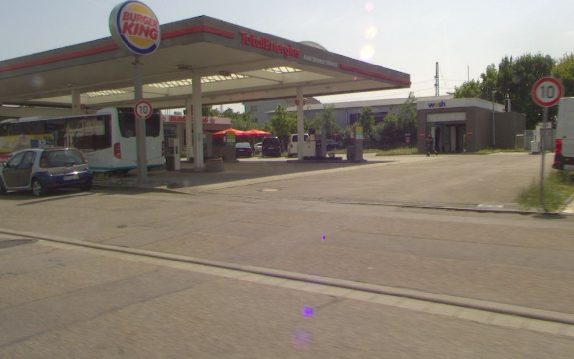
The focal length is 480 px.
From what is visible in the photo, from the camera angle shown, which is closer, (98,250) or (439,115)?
(98,250)

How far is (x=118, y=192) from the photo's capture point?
1544cm

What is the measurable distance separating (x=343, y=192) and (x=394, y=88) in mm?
22045

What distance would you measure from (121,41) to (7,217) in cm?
743

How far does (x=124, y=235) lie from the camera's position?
893cm

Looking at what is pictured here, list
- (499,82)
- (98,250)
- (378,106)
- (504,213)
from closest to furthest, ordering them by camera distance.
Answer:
(98,250) < (504,213) < (499,82) < (378,106)

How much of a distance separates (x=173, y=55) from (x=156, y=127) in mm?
3596

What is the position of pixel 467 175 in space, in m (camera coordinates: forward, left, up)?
(17.93, -6.94, 0.16)

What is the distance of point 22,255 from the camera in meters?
7.70

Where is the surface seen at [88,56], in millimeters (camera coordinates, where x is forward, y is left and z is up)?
(22025, 8643, 5231)

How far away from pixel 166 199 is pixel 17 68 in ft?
56.9

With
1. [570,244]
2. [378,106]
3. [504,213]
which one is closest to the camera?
[570,244]

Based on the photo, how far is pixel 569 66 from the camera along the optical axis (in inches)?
2137

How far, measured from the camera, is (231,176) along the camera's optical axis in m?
20.3

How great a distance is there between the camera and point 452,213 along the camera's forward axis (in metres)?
9.39

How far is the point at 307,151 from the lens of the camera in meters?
31.9

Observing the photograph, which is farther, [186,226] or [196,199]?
[196,199]

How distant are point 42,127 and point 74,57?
5.26m

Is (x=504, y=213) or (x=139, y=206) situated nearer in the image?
(x=504, y=213)

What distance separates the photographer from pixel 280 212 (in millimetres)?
10208

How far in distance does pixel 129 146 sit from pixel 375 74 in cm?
1440

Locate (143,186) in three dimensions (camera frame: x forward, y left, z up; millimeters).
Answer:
(15818, 4488, -192)

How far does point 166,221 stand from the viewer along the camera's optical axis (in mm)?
10089
